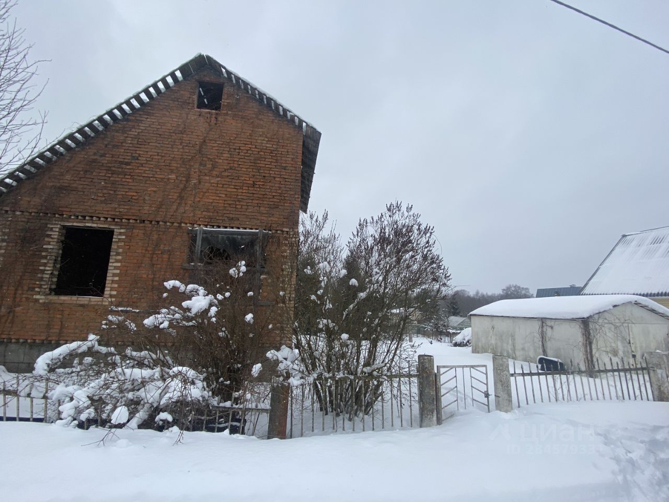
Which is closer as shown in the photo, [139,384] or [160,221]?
[139,384]

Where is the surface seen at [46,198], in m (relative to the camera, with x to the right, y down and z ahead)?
(-5.96, -1.09, 6.90)

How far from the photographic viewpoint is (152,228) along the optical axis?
7.04 metres

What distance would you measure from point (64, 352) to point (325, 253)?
490 cm

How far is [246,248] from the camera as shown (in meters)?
7.26

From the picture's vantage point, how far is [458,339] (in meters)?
30.5

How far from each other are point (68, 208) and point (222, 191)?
310 cm

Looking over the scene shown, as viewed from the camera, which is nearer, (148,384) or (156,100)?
(148,384)

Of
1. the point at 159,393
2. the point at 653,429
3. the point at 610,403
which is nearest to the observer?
the point at 159,393

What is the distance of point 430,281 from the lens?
6953 mm

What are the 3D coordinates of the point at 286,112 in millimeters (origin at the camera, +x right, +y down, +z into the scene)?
(-1154, -3301, 7957)

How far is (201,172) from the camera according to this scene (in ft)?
24.5

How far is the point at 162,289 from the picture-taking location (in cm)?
674

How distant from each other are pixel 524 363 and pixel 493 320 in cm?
316

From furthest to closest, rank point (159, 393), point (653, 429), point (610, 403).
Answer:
1. point (610, 403)
2. point (653, 429)
3. point (159, 393)

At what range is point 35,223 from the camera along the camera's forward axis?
680 cm

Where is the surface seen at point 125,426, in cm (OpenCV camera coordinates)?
(-262, 220, 418)

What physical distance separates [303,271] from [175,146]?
4.04 meters

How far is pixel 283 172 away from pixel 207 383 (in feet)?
15.4

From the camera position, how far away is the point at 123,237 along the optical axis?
22.9 ft

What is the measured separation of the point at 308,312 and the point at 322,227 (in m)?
4.37

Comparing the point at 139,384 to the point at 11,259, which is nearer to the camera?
the point at 139,384

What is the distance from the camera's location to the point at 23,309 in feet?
21.2
